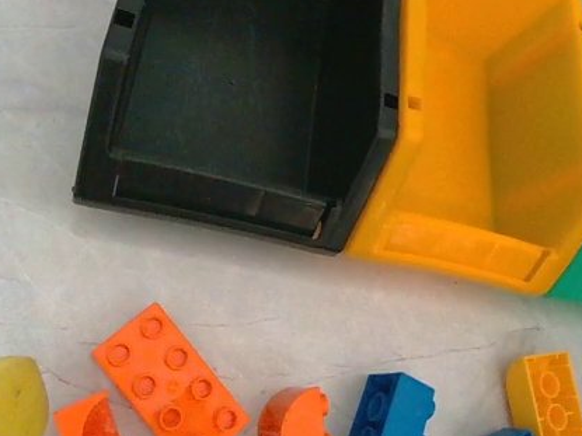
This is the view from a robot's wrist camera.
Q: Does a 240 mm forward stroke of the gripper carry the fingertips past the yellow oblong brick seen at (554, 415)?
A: yes
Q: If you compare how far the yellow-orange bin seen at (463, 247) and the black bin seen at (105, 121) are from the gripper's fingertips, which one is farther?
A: yellow-orange bin
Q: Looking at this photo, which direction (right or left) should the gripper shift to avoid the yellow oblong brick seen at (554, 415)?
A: left
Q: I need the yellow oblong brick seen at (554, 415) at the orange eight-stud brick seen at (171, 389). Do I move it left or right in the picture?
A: left
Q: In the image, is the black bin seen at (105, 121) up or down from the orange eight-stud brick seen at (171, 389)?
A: up
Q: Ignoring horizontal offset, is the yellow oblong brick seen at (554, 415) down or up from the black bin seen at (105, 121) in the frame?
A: down
